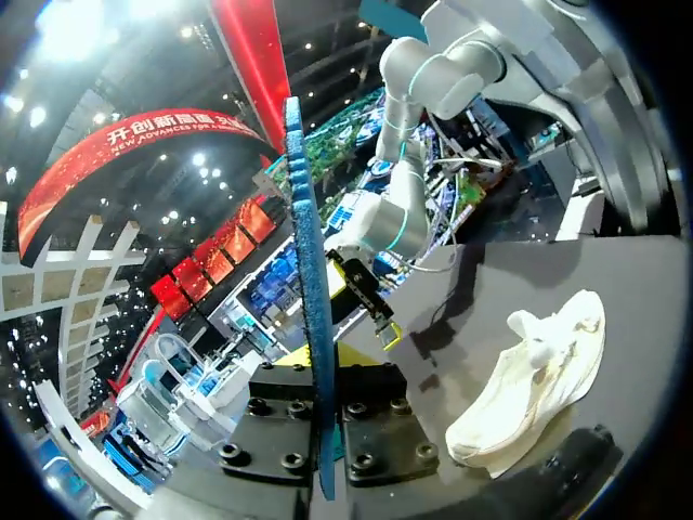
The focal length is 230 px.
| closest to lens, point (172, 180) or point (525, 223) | Point (525, 223). |
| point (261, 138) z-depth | 462 cm. |
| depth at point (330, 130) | 240 cm. |
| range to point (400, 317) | 75 cm. |
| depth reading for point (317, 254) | 7 cm. |
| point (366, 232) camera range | 43 cm. |
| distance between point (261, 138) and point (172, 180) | 227 cm. |
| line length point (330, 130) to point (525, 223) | 231 cm. |
